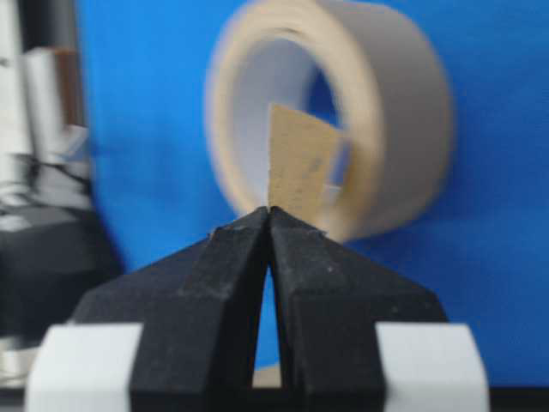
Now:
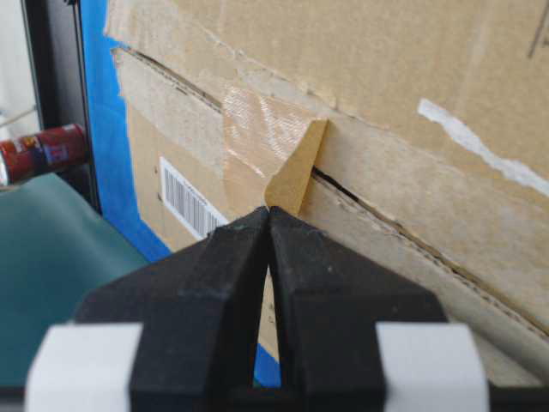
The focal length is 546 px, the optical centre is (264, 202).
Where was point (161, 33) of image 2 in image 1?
out of view
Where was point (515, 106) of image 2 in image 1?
out of view
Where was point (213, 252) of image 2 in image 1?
on the gripper
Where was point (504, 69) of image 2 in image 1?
out of view
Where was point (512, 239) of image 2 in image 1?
out of view
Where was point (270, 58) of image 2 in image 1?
out of view
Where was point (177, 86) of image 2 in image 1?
out of view
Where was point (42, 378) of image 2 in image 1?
on the gripper
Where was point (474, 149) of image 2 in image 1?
out of view
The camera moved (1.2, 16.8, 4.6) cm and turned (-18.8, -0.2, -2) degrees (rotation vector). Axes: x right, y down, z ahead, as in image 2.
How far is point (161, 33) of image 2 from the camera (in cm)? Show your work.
Match in image 1: out of view, so can't triangulate
Estimated depth ≈ 20.7 cm
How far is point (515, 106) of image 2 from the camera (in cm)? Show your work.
Match in image 1: out of view, so can't triangulate
Estimated depth ≈ 10.5 cm
